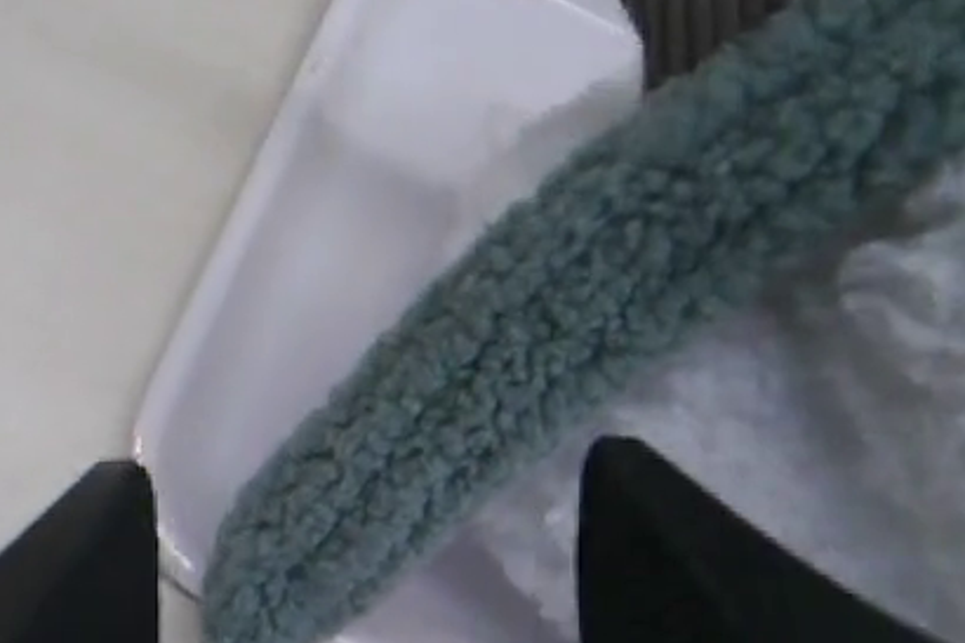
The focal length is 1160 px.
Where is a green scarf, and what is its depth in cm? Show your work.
Position in the image: (631, 288)
Opposite edges: (579, 149), (703, 321)
Span in pixels = sqrt((703 - 579)^2 + (321 - 149)^2) = 212 px
Real span ≈ 3.1 cm
Distance = focal length * real span / span in pixels = 1160 * 3.1 / 212 = 17.0 cm
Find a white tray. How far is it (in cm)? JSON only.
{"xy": [361, 196], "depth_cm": 28.9}
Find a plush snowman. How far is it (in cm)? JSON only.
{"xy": [949, 394], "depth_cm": 15.2}
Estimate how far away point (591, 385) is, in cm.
17.7
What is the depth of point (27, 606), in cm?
8.6
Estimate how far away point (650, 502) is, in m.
0.10
